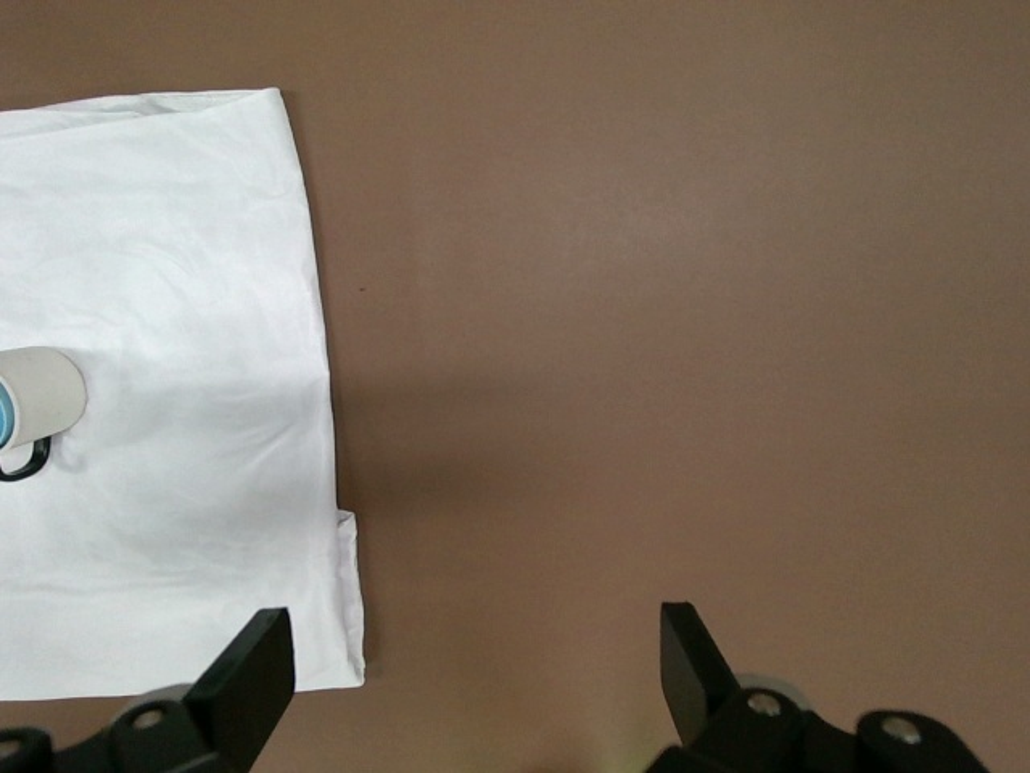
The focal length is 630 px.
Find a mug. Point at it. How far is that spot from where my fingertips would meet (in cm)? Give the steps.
Where the fingertips would meet: pixel (477, 616), depth ≈ 16.4 cm
Mug: pixel (44, 395), depth ≈ 56.9 cm
Forward = object depth - fingertip depth = 56.9 - 16.4 = 40.5 cm
Right of the fingertips ≈ -42.7 cm
Down from the fingertips ≈ -5.4 cm
Distance = √(forward² + right² + down²) = √(40.5² + (-42.7)² + (-5.4)²) = 59.1 cm
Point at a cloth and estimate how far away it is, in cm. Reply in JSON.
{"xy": [177, 405], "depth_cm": 62.0}
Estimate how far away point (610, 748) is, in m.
0.679
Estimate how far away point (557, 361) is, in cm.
61.3
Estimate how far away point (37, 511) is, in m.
0.632
